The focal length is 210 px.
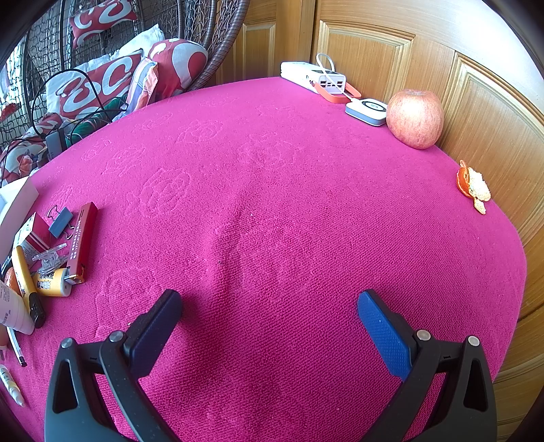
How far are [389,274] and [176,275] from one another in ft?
0.455

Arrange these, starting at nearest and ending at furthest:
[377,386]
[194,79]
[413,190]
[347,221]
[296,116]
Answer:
[377,386]
[347,221]
[413,190]
[296,116]
[194,79]

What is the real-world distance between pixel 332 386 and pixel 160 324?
9.2cm

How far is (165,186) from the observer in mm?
169

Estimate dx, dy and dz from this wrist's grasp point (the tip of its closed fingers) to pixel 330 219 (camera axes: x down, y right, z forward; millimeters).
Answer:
(-44, 43, 17)

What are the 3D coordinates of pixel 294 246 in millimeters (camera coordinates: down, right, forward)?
(11, 15, 134)

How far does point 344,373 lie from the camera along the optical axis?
3.47 inches

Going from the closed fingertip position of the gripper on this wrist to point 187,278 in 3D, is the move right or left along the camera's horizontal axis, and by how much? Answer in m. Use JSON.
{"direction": "left", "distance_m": 0.052}

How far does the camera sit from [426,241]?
0.441ft

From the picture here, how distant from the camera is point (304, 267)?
0.126 meters

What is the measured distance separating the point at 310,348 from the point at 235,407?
52 mm

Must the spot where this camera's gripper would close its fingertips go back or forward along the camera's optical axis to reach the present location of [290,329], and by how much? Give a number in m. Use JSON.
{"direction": "back", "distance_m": 0.025}

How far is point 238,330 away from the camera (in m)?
0.103

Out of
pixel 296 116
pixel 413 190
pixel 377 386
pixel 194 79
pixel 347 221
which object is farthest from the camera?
pixel 194 79

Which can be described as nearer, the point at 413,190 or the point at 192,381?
the point at 192,381

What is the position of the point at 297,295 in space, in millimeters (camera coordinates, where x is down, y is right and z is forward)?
(37, 16, 115)

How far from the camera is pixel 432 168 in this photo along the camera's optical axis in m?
0.193

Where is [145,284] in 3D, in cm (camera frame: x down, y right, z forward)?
(3.5, -8.1, 11.6)

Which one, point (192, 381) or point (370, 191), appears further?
point (370, 191)

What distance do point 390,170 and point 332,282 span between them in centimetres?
14.2

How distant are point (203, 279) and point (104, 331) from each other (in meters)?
0.082

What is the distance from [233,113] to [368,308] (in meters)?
0.275

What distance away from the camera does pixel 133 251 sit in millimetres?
130

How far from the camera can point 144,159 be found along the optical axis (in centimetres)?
19.7

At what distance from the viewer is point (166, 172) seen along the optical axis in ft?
0.591

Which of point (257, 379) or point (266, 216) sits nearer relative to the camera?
point (257, 379)

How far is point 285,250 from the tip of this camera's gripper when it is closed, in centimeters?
2.5
